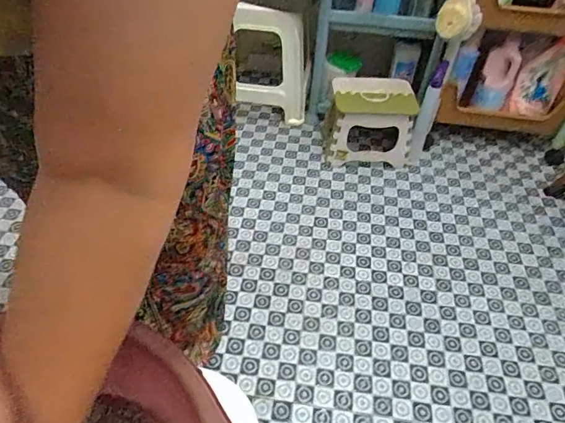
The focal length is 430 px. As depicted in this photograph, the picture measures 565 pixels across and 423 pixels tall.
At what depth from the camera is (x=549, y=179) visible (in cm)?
137.2

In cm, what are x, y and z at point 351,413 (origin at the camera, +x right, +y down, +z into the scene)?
(13.1, 38.3, 81.8)

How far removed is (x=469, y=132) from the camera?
55.85 inches

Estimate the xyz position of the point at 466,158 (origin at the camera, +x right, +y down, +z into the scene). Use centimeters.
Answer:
(56.5, -16.4, 132.4)

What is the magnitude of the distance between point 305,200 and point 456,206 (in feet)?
1.413

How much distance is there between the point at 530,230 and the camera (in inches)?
46.09

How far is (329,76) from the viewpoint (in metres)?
1.336

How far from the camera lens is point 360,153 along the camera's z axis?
133.0cm

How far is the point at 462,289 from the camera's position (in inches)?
40.41

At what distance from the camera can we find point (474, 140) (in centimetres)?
138.8

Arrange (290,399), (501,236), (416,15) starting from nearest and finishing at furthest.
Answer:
(290,399)
(501,236)
(416,15)

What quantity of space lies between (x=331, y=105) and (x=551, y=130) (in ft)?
2.351

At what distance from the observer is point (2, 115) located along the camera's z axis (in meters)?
0.459

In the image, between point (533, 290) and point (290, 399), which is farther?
point (533, 290)

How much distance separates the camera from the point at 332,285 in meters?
1.020

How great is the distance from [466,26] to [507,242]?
1.852ft

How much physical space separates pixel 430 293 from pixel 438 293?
18 millimetres

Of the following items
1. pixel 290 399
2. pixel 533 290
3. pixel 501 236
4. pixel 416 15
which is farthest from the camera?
pixel 416 15

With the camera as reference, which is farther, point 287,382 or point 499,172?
point 499,172

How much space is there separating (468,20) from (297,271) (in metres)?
0.722

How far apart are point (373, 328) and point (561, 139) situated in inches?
35.35

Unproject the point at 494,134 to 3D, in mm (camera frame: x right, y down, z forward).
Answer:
(733, -267, 1493)

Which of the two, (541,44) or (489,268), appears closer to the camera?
(489,268)
